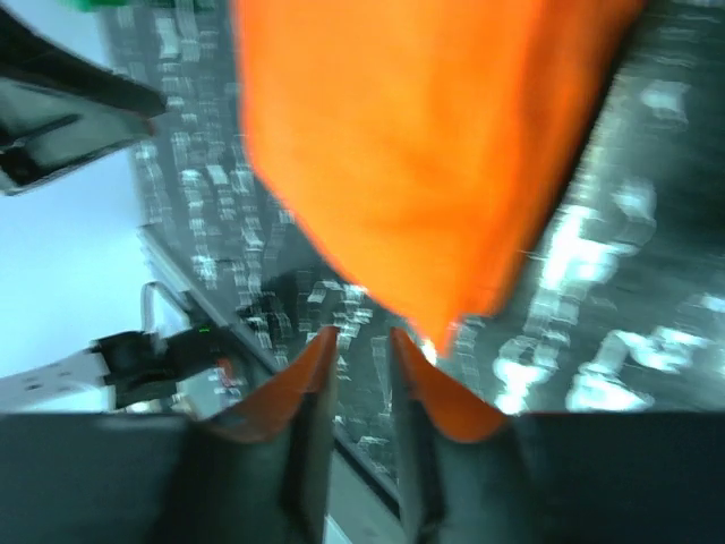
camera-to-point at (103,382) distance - 50 centimeters
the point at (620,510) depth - 3 centimeters
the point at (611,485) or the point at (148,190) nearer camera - the point at (611,485)
